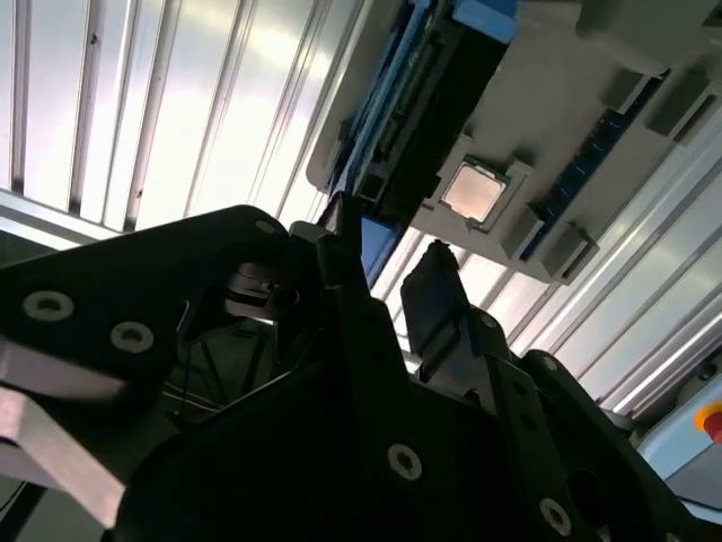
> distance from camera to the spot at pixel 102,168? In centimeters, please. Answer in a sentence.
From where the picture was taken, the spot at pixel 102,168 is about 31.2 centimeters away.
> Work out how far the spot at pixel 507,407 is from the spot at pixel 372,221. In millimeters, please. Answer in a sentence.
From the spot at pixel 507,407 to the spot at pixel 372,221 it is 79 millimeters.
